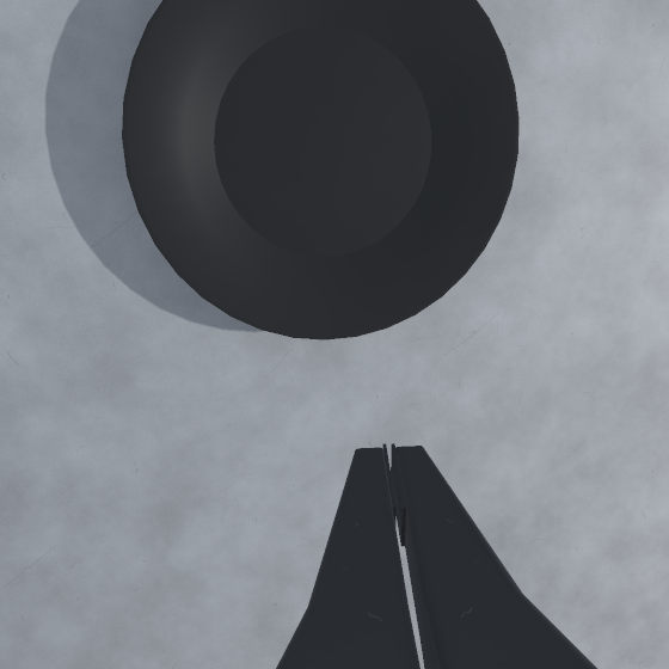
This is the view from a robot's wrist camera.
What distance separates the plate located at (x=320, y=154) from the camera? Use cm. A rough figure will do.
Roughly 40 centimeters from the viewpoint.
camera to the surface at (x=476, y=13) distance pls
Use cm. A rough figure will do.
Roughly 38 centimeters.
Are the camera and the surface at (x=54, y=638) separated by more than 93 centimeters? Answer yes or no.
No
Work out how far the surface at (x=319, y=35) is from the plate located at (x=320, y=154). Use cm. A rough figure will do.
7 centimeters or so.
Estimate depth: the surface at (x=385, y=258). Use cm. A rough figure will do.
I'd say 43 centimeters.
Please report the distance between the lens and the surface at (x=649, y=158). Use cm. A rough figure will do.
Depth: 45 centimeters.
